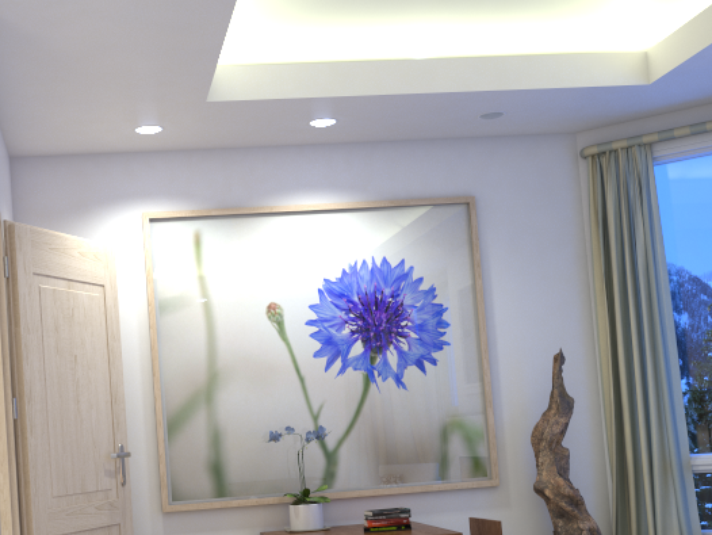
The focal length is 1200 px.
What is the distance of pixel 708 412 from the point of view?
600cm

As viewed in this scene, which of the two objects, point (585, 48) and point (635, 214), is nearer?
point (585, 48)

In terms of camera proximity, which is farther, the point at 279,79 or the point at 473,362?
the point at 473,362

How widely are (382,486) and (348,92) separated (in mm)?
1939

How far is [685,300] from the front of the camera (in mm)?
6104

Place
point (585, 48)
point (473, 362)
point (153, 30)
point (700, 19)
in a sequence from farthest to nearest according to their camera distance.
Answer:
point (473, 362) → point (585, 48) → point (700, 19) → point (153, 30)

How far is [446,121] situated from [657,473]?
1.99m

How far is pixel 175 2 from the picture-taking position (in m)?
3.97

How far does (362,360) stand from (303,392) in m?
0.33

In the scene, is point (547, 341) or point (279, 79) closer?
point (279, 79)

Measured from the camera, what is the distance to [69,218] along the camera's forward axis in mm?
5771

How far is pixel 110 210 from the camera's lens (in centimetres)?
582

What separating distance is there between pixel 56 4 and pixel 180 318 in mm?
2216

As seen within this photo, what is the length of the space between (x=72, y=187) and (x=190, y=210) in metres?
0.58

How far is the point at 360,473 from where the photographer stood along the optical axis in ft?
19.3

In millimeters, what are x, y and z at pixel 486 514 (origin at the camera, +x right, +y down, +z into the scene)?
(650, 1230, 5993)

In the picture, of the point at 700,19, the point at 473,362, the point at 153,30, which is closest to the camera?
the point at 153,30

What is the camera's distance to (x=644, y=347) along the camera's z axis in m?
6.04

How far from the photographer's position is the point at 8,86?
466 centimetres

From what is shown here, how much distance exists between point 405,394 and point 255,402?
75 cm

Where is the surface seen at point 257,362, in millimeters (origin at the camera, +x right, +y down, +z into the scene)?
(-481, 465, 5853)

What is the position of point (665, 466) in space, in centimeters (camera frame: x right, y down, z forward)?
(150, 98, 596)

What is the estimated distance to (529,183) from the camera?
6296mm
